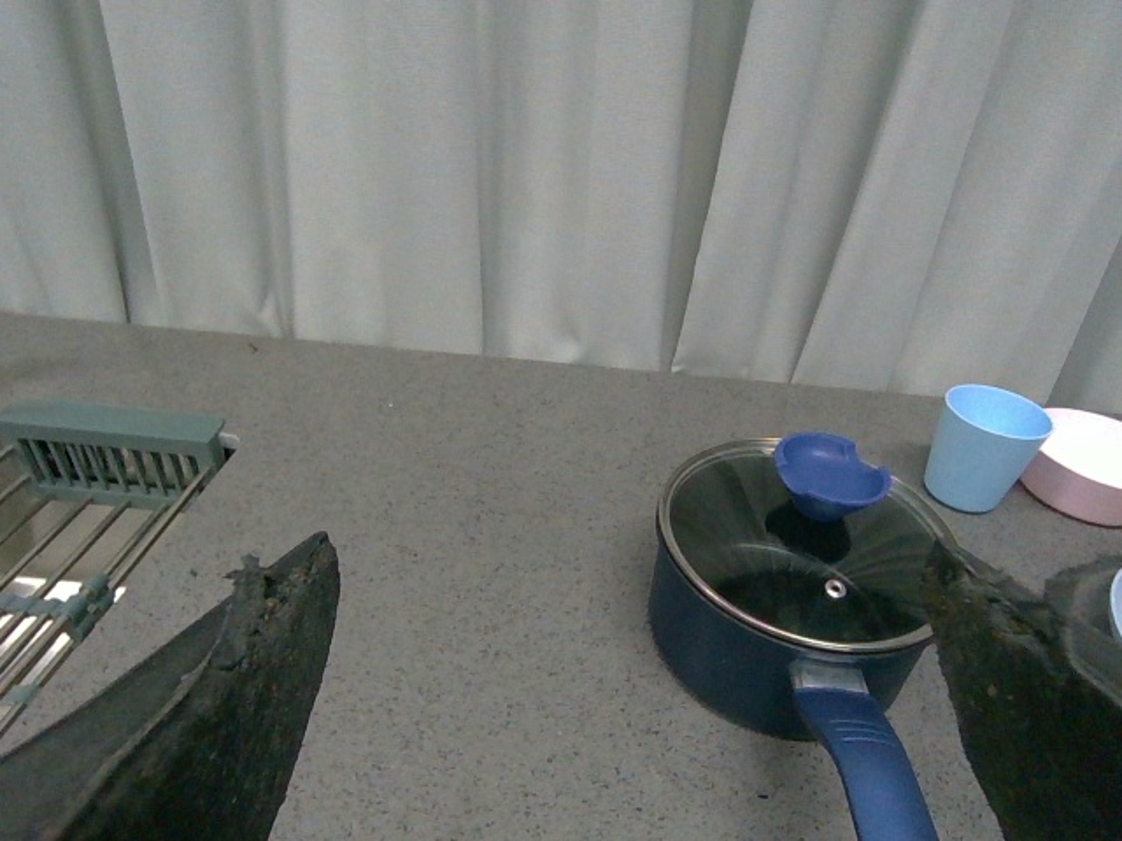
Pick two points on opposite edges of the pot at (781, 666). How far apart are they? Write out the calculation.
Real size ~ 14.6 cm
Edge pixels: (653, 630), (924, 645)
Size in pixels = sqrt((924 - 653)**2 + (645 - 630)**2) = 271 px
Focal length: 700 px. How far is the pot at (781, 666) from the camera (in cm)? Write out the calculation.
Depth = focal length * real size / size in pixels = 700 * 14.6 / 271 = 37.7 cm
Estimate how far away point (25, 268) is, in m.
0.732
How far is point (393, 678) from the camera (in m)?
0.400
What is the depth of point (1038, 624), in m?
0.078
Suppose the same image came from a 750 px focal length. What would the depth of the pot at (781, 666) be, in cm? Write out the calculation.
Depth = focal length * real size / size in pixels = 750 * 14.6 / 271 = 40.4 cm
